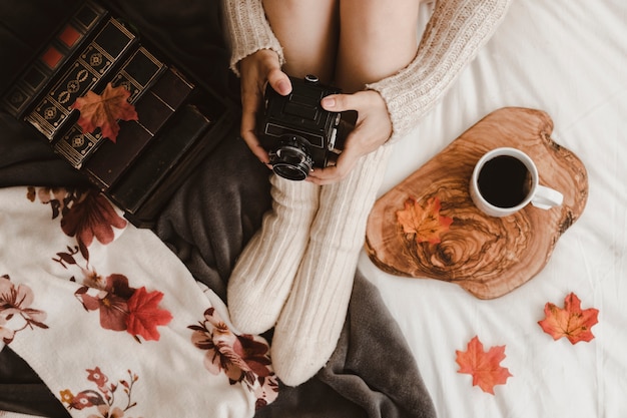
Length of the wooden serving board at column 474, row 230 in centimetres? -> approx. 31.8 centimetres
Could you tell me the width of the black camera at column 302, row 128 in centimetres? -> approx. 10.3 centimetres
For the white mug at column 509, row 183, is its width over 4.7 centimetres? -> yes
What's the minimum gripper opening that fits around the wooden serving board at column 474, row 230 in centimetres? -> approx. 22.2 centimetres
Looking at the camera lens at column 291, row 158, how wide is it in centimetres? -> approx. 5.6 centimetres
